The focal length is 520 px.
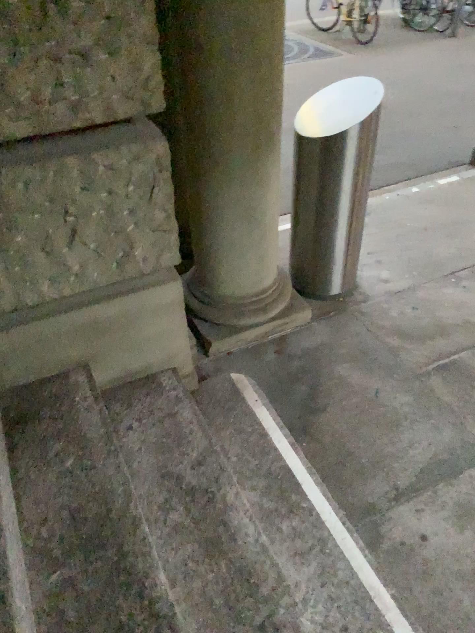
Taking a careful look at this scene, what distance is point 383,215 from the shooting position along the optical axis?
11.7 feet

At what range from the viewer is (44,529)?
1398 mm

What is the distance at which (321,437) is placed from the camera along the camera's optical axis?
2.17 metres

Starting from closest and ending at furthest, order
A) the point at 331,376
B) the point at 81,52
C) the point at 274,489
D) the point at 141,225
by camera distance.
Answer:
the point at 81,52 < the point at 141,225 < the point at 274,489 < the point at 331,376

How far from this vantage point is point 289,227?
8.61ft

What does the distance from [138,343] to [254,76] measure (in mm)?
1067

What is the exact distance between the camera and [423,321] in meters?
2.69

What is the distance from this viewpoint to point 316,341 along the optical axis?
103 inches

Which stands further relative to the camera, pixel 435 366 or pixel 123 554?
pixel 435 366

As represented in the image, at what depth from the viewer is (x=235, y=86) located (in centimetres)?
188

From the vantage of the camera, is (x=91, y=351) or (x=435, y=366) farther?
(x=435, y=366)

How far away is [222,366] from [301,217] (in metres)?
0.81

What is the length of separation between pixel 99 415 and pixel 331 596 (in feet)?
2.96

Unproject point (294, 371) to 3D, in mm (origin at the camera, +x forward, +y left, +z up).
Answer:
(2457, -272, -287)

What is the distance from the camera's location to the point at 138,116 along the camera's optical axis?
4.84ft

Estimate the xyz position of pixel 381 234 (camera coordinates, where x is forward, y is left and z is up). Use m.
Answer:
(3.37, -0.93, 0.48)

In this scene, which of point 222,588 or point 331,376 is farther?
point 331,376

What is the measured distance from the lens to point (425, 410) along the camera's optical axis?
88.8 inches

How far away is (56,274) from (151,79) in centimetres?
63

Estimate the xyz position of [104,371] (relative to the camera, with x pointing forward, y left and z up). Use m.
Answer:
(1.90, 0.48, -0.22)

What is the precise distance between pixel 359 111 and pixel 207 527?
70.3 inches

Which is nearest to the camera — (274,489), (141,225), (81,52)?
(81,52)

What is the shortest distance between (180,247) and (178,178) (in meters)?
0.31
